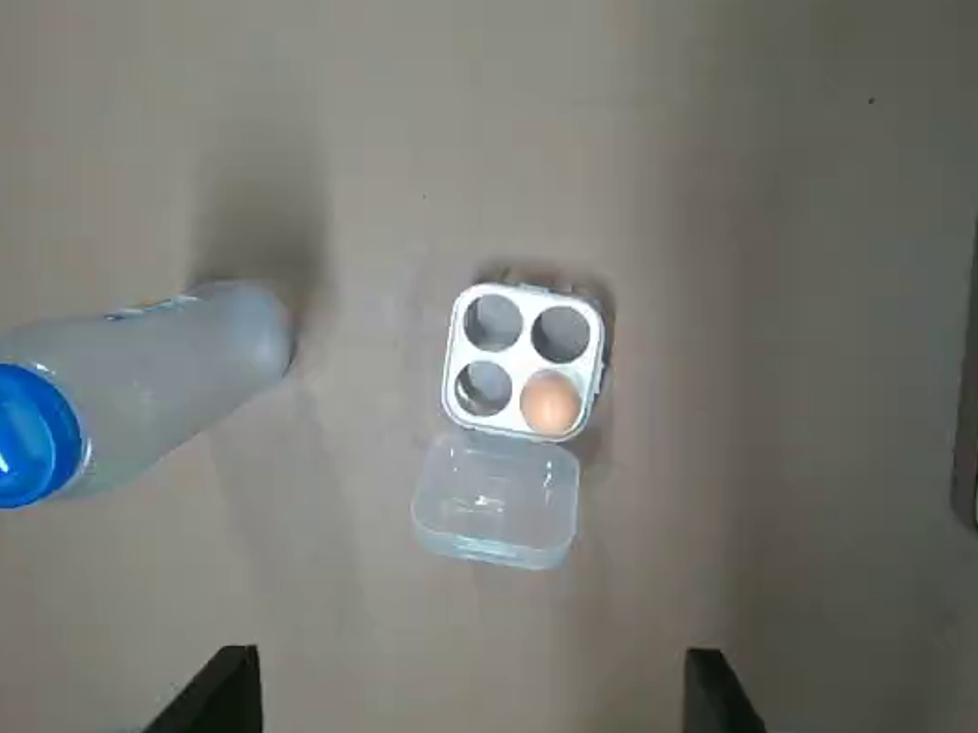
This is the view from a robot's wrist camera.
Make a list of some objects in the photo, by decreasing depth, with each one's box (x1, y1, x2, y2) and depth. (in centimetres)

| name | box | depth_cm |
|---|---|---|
| white egg carton | [442, 282, 605, 442] | 51.0 |
| brown egg | [520, 371, 581, 438] | 47.9 |

